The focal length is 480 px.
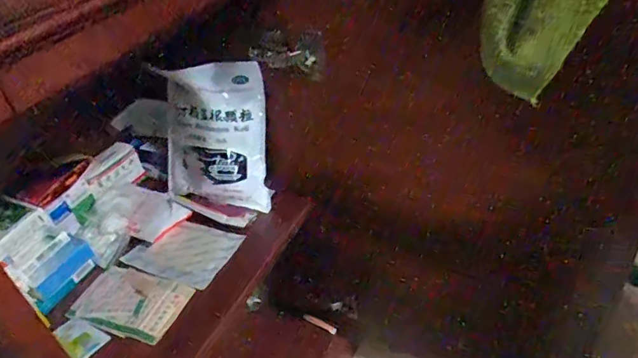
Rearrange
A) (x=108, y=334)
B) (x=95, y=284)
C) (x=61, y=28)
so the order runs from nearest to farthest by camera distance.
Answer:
(x=108, y=334), (x=95, y=284), (x=61, y=28)

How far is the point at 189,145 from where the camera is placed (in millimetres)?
713

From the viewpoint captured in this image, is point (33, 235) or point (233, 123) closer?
point (33, 235)

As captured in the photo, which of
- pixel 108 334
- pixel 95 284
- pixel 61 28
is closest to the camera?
pixel 108 334

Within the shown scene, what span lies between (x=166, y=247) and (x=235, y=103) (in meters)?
0.219

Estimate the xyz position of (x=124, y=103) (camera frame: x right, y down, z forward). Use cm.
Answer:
(-30.3, -11.8, 74.9)

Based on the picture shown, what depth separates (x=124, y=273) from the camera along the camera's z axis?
62.3 cm

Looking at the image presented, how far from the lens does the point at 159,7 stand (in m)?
0.632

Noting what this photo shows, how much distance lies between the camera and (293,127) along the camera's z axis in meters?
0.677

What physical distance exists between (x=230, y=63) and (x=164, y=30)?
104 millimetres

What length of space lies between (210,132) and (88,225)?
20.5 centimetres

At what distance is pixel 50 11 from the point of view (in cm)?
68.4

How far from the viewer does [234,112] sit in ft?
2.177

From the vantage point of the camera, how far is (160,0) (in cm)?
62.4

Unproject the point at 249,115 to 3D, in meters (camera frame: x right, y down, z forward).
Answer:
(-0.096, -0.088, 0.664)

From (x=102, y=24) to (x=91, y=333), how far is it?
0.418 meters

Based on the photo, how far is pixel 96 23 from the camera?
67.9cm

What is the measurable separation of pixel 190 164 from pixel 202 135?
0.187ft

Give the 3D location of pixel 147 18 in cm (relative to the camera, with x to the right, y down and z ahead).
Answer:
(-23.2, -21.8, 65.1)

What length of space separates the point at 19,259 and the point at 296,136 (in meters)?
0.376

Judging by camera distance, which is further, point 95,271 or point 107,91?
point 107,91

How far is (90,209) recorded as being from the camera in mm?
702
